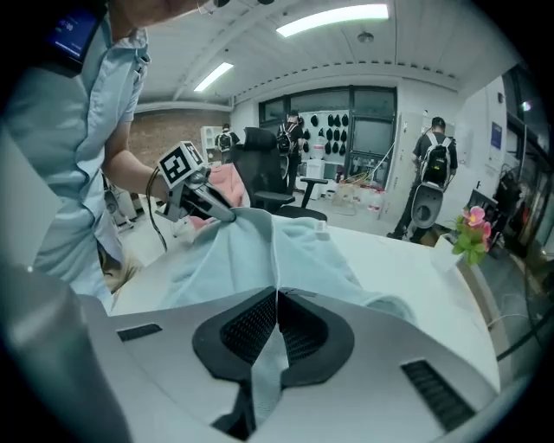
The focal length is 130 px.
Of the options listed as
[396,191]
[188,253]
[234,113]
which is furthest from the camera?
[234,113]

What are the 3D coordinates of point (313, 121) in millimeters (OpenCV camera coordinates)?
(863, -2468, 2590)

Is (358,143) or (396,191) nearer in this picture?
(396,191)

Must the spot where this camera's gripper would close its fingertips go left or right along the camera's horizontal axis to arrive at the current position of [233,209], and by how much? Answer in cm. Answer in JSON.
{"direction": "left", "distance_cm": 9.4}

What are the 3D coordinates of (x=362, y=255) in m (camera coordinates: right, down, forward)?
(0.177, 0.065, 0.242)

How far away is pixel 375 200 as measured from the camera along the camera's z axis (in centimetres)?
191.5

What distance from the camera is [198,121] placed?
2.882 metres

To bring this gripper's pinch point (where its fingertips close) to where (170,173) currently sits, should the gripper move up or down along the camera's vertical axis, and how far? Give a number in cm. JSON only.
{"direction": "up", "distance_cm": 14.8}

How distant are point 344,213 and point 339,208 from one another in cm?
22.2

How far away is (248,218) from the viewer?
26.5cm

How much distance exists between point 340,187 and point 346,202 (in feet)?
1.081

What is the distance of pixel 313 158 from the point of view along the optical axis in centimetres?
248.5

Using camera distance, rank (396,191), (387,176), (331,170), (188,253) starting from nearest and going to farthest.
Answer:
(188,253) < (396,191) < (387,176) < (331,170)

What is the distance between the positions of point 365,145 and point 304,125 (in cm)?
154.3

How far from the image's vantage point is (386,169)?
6.890 ft

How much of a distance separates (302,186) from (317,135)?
1307 millimetres

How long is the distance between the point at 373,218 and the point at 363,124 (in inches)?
77.58

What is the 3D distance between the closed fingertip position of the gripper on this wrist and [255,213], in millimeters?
163

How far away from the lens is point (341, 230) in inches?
12.74

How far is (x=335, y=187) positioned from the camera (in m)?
2.567

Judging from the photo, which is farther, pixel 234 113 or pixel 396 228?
pixel 234 113

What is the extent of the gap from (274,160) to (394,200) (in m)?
2.082

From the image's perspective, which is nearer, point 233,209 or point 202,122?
point 233,209

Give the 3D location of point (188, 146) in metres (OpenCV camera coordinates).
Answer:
(-0.173, -0.151, 0.201)

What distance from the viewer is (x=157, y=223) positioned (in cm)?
192.4

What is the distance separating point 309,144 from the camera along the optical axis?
2901 mm

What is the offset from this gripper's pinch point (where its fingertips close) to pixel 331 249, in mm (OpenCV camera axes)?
(113, -4, 136)
